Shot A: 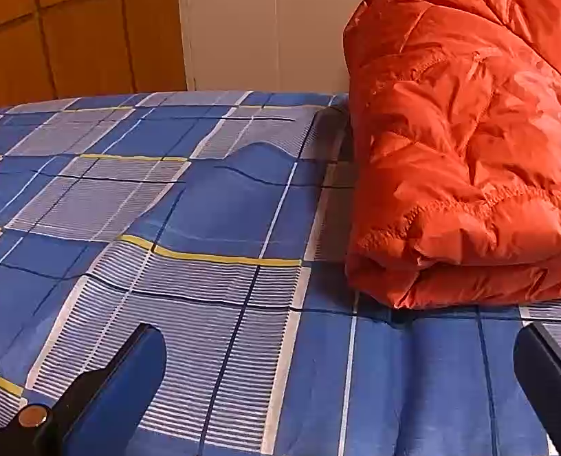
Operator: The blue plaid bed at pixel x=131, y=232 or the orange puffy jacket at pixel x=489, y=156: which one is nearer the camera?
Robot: The orange puffy jacket
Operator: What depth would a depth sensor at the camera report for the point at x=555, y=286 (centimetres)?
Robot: 25.3 centimetres
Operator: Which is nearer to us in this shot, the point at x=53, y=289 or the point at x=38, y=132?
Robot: The point at x=53, y=289
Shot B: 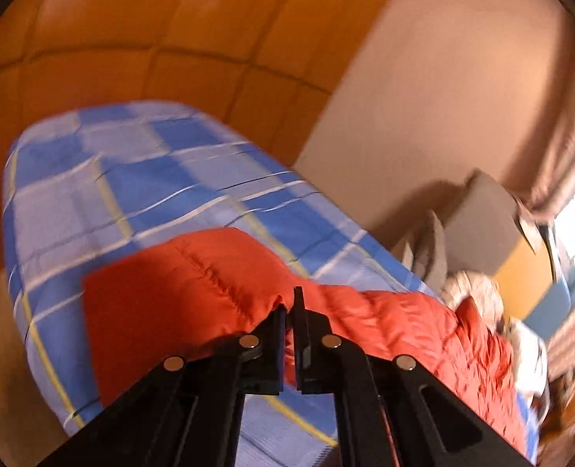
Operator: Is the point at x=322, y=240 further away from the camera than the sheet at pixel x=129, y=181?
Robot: Yep
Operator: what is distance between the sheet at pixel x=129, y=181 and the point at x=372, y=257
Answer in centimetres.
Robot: 36.5 centimetres
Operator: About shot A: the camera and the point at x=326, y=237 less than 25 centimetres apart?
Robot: Nope
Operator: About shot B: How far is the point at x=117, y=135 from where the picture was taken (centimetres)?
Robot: 29.2 centimetres
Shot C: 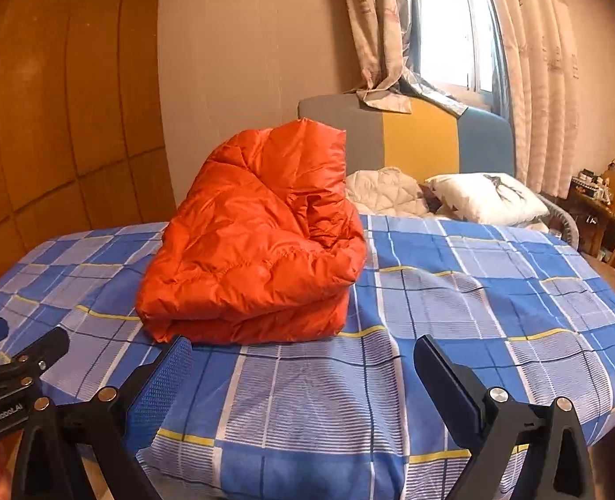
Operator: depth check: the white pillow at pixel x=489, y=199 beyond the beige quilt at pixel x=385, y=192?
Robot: Nope
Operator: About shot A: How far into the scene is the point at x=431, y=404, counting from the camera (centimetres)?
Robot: 21.4 centimetres
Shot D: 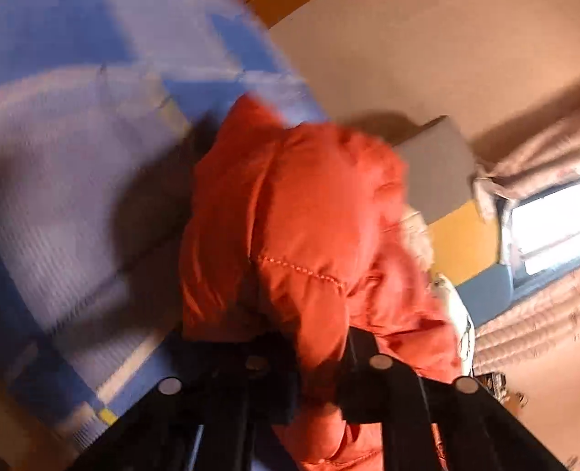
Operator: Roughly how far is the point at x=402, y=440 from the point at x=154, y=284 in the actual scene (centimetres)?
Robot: 11.4 centimetres
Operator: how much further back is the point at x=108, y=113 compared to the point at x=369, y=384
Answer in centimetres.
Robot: 4.7 centimetres
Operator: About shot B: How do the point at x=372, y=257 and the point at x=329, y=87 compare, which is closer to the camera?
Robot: The point at x=372, y=257
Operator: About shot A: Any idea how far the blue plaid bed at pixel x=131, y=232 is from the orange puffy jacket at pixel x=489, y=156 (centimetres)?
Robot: 28.5 centimetres
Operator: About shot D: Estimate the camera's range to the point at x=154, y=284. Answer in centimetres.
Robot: 11.7 centimetres
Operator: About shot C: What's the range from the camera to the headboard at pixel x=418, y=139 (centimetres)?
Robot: 104.4 centimetres
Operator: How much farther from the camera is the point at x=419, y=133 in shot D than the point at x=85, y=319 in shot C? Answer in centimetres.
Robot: 66.8 centimetres
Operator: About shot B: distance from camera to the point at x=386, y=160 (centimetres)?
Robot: 124.6 centimetres
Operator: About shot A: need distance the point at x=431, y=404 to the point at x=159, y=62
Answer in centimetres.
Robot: 149.2 centimetres
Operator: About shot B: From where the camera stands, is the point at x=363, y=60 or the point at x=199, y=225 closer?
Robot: The point at x=199, y=225
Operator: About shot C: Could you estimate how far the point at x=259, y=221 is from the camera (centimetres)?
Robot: 28.0 centimetres
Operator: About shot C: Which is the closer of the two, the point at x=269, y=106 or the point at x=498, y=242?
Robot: The point at x=498, y=242
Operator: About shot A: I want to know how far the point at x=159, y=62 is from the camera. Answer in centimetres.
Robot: 142.0 centimetres
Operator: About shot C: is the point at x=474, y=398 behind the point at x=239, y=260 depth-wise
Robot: Nope
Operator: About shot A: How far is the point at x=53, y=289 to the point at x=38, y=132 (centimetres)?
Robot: 42.2 centimetres
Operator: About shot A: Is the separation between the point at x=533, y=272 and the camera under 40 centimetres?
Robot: Yep
